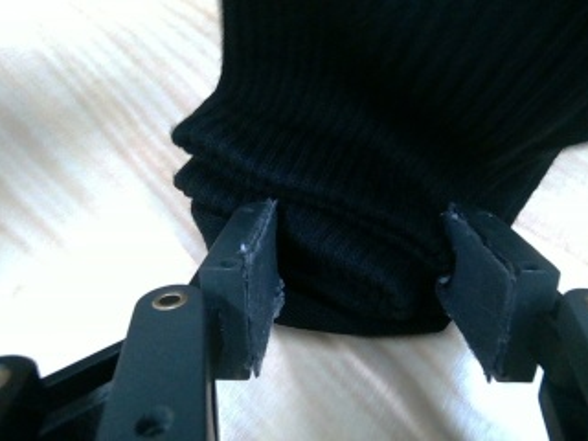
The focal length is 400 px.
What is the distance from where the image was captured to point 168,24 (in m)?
0.174

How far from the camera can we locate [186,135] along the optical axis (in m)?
0.089

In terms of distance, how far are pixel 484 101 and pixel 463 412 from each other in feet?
0.233

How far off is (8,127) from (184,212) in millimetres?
79

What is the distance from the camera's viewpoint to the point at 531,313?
59mm

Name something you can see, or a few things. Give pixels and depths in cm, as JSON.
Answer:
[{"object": "sock", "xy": [397, 138], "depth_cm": 7.6}]

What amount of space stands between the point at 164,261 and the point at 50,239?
0.121 feet

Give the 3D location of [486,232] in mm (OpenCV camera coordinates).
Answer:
(35, 2, 70)

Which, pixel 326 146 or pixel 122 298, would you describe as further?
pixel 122 298

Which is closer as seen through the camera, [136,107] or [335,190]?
[335,190]

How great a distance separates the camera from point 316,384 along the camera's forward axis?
0.097m

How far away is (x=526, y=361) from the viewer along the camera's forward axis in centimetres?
6.2

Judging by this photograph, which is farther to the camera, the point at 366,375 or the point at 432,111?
the point at 366,375

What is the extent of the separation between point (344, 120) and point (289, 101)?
0.038ft

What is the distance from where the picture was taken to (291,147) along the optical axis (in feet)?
0.269

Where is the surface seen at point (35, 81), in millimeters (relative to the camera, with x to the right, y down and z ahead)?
(-99, -54, 162)

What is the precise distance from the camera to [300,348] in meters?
0.101

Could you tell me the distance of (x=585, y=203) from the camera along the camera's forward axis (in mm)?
114
